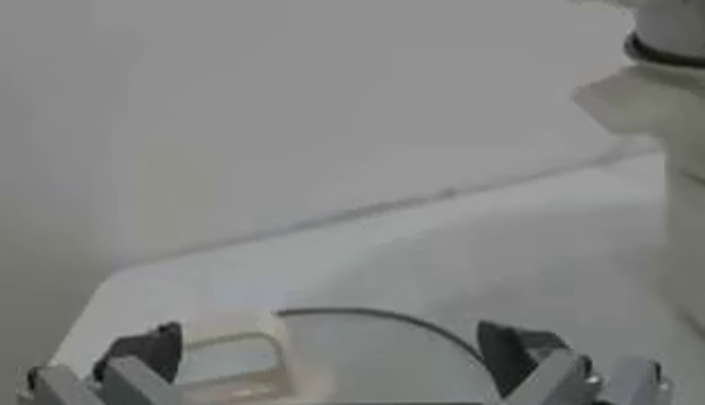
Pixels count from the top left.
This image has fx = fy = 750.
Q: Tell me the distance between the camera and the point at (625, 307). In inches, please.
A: About 17.4 inches from the camera.
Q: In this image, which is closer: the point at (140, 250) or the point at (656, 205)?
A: The point at (656, 205), I think.
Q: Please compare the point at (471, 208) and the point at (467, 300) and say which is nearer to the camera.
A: The point at (467, 300).
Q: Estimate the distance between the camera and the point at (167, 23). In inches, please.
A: The camera is 24.9 inches from the point at (167, 23).
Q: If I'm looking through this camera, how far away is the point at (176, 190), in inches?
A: 26.6 inches from the camera.
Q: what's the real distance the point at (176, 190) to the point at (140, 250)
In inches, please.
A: ~2.8 inches
